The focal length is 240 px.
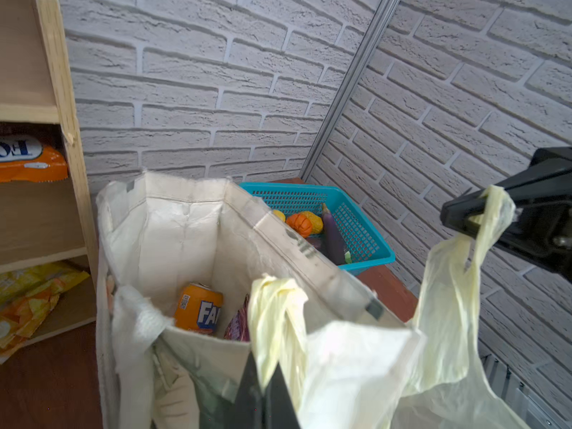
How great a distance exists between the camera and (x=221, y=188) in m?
0.312

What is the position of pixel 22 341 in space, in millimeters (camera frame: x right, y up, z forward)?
(-341, -153, 273)

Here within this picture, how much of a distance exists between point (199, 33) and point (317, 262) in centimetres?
45.9

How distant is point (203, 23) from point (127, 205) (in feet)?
1.252

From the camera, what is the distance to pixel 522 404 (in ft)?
1.933

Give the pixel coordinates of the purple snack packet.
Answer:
[237, 324]

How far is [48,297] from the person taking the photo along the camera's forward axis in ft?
1.001

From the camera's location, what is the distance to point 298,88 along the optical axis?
2.267 ft

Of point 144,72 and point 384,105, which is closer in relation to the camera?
point 144,72

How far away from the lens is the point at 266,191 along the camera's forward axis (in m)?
0.627

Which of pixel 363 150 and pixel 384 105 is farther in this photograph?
pixel 363 150

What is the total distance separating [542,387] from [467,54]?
2.407ft

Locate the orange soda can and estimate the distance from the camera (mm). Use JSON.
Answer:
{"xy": [198, 310], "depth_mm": 322}

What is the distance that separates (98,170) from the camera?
1.551 ft

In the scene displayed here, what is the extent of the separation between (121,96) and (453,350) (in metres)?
0.572

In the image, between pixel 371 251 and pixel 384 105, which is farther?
pixel 384 105

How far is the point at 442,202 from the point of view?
0.680 metres

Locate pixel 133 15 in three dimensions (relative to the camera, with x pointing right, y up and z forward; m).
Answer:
(-0.242, 0.295, 0.370)

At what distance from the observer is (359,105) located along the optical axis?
791 mm
